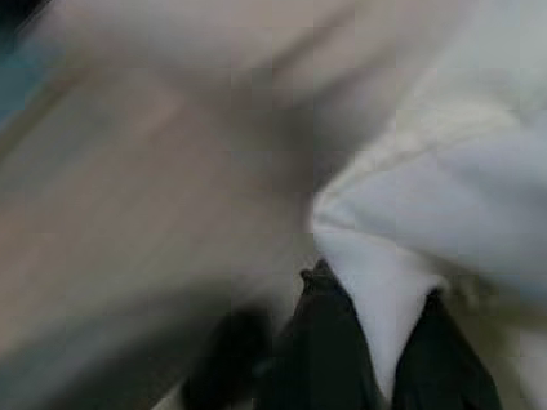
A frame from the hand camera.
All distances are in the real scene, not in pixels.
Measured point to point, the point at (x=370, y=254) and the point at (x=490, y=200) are 0.02 m apart.
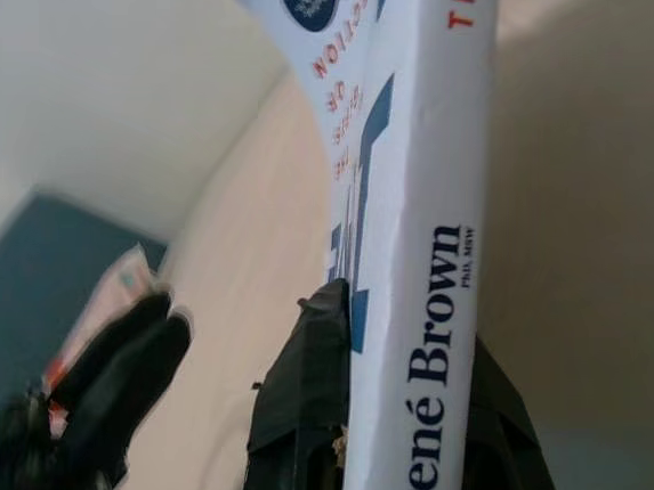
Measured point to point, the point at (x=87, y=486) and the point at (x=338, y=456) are 0.19 m apart.
